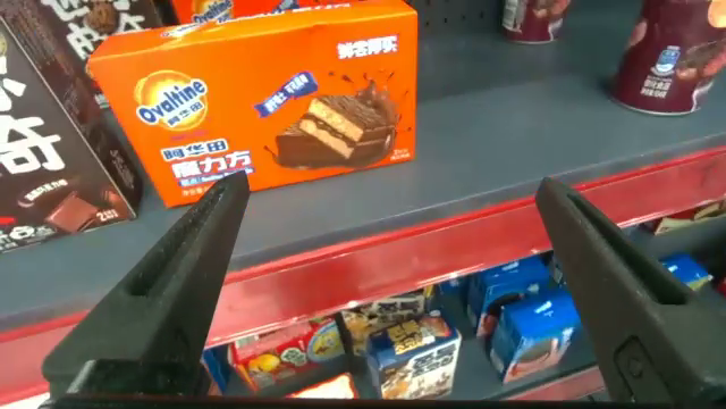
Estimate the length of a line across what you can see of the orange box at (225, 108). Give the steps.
True size ≈ 17.2 cm
Edge pixels: (121, 123), (415, 81)
Size in pixels = √((415 − 121)² + (123 − 81)²) = 297 px
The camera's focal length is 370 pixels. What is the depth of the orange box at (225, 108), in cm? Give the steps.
Distance from the camera = focal length × true size ÷ size in pixels = 370 × 17.2 ÷ 297 = 21.4 cm
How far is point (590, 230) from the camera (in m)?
0.098
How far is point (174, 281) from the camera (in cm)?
8.2
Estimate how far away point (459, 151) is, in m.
0.277
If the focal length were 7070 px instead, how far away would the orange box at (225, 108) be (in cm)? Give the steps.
Distance from the camera = focal length × true size ÷ size in pixels = 7070 × 17.2 ÷ 297 = 409.4 cm
